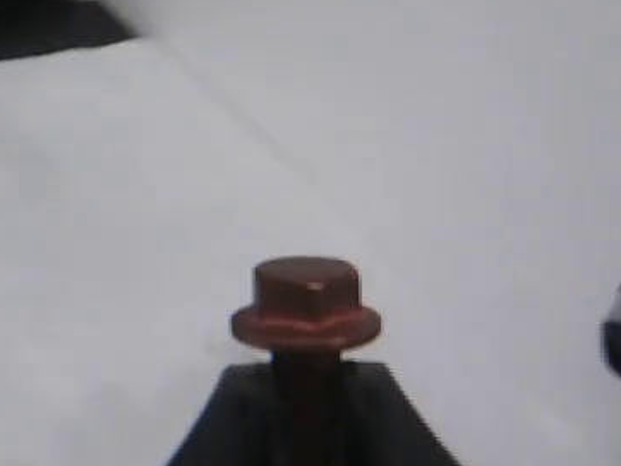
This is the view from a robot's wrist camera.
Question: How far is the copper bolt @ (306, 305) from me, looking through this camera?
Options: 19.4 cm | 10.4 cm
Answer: 10.4 cm

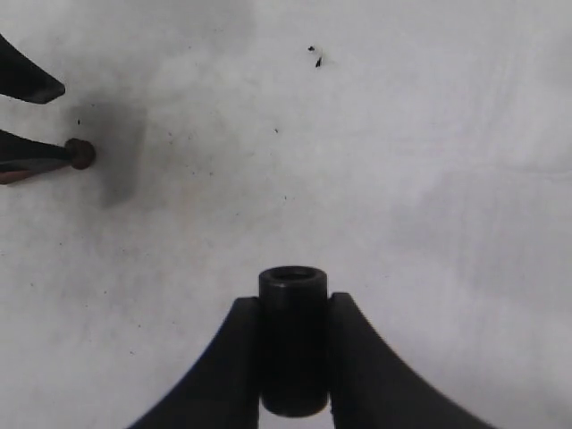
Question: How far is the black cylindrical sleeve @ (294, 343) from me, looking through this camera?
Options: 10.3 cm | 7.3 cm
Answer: 10.3 cm

